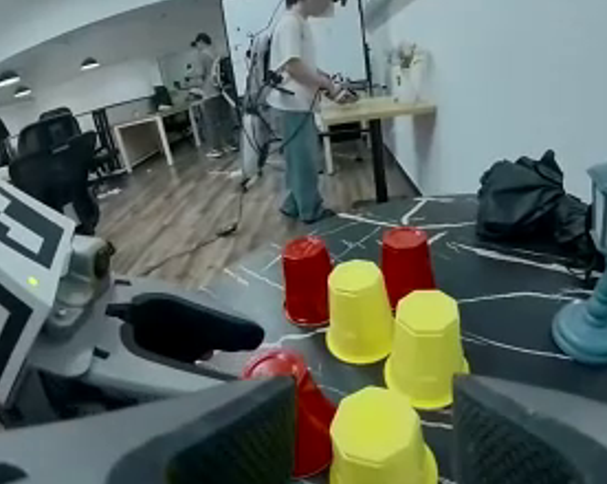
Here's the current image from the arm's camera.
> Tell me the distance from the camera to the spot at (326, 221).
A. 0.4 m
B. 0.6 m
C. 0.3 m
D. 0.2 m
B.
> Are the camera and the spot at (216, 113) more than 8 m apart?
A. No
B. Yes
A.
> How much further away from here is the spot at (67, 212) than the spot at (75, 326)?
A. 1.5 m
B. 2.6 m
A.
